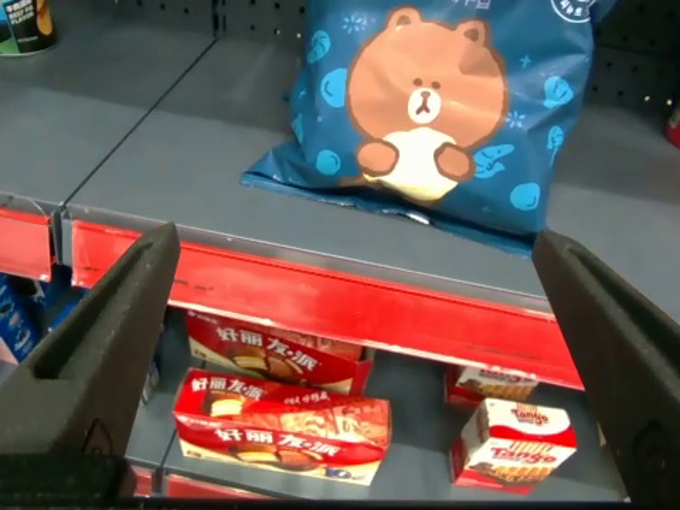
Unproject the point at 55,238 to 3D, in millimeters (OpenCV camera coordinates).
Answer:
(-167, -10, 270)

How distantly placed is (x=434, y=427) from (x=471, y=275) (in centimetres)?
42.7

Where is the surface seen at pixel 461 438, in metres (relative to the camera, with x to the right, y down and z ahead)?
(0.149, 0.227, 0.587)

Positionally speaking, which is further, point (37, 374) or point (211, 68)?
point (211, 68)

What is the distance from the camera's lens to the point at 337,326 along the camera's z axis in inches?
10.87

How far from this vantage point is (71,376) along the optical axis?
0.248 ft

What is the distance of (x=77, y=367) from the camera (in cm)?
7.7

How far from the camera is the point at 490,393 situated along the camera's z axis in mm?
638

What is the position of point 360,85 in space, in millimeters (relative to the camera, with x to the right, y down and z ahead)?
(11, -94, 260)

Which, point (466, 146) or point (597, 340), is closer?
point (597, 340)

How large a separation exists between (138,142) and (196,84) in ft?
0.329

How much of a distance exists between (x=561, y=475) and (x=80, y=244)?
639mm

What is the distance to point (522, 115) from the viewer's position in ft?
0.870

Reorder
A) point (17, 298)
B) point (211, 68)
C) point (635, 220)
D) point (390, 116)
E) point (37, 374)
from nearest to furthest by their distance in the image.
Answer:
point (37, 374) < point (390, 116) < point (635, 220) < point (211, 68) < point (17, 298)

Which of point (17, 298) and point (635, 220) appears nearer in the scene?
point (635, 220)

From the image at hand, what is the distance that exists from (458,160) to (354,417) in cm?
35.1

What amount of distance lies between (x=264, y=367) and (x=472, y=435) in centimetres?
27.5

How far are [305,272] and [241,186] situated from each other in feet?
0.267

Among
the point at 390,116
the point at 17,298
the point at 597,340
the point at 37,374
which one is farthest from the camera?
the point at 17,298

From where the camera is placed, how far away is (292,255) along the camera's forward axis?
0.274 metres

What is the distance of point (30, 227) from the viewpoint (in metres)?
0.265

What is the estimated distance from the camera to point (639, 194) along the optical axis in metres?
0.364

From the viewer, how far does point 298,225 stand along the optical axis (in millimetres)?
287
